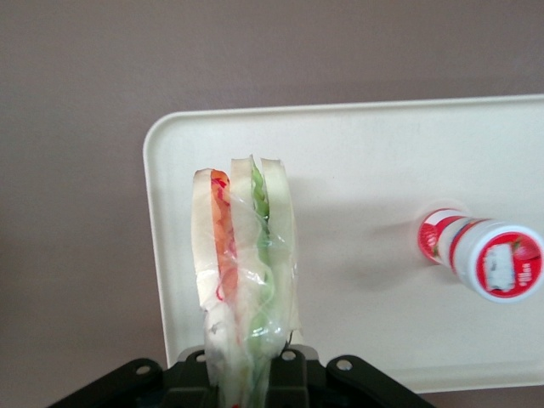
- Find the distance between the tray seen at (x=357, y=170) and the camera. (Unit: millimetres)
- 286 millimetres
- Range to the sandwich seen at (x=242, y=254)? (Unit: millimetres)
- 125 millimetres
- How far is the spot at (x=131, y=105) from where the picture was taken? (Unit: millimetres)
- 276 millimetres
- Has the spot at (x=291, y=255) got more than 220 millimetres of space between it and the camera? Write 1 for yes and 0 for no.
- 0
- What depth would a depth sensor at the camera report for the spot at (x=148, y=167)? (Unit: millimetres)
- 273 millimetres
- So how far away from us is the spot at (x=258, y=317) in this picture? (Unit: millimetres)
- 114 millimetres
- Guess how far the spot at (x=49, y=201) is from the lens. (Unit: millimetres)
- 286 millimetres
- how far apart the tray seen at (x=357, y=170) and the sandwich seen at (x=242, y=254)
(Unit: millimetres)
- 188 millimetres
